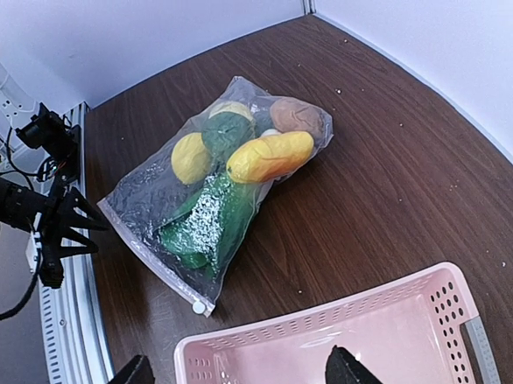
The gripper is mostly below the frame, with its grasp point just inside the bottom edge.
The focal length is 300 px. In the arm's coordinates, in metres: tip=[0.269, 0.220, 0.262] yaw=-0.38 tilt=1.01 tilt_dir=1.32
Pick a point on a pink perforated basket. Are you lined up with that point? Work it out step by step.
Pink perforated basket: pixel (259, 371)
Spot straight below the gripper: (287, 375)
Gap right in the picture ≈ -0.032 m
Gap up in the picture ≈ 0.007 m
Picture right, in the arm's axes = (cos(yaw), sin(yaw)) = (cos(-0.38), sin(-0.38)) = (0.929, -0.371)
Picture up, in the arm's axes = (-sin(yaw), cos(yaw)) = (0.371, 0.929)
Move = gap right × picture right + gap up × picture up = -0.032 × (0.929, -0.371) + 0.007 × (0.371, 0.929) = (-0.027, 0.018) m
Goal = tip + move = (0.269, 0.220) + (-0.027, 0.018) = (0.242, 0.238) m
Length of the move = √((-0.027)² + 0.018²) = 0.032 m
Lined up (within 0.02 m)? 0.032 ≥ 0.02, so no
